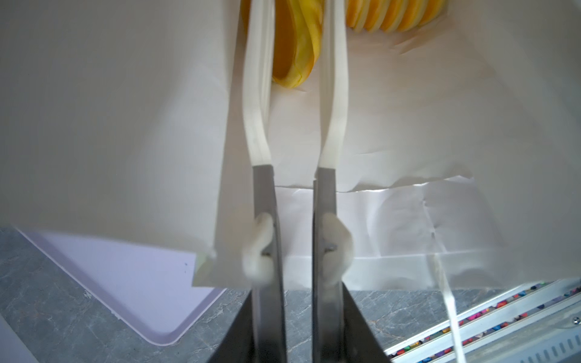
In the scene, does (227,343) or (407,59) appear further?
(407,59)

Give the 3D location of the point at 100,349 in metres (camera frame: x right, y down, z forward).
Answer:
(-0.298, 0.246, 0.314)

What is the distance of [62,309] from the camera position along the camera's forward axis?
1.001 ft

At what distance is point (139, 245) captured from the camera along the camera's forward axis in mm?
280

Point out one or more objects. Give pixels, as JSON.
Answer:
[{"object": "paper bag", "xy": [440, 157]}]

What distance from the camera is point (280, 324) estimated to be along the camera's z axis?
2.69 inches

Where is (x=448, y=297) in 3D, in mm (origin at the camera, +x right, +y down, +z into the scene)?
(208, 150, 275)

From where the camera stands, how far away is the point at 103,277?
0.290 meters

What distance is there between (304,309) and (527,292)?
11.84 inches

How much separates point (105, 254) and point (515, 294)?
56.5cm

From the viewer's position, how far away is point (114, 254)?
0.284 m

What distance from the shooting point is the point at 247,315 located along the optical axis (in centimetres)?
7.3

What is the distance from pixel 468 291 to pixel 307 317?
0.716 ft

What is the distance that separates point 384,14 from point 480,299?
351 mm

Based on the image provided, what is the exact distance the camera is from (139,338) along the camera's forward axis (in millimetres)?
308

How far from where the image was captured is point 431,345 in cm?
29.3

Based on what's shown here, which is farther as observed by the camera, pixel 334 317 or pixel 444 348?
pixel 444 348

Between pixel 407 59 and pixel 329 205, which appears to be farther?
pixel 407 59
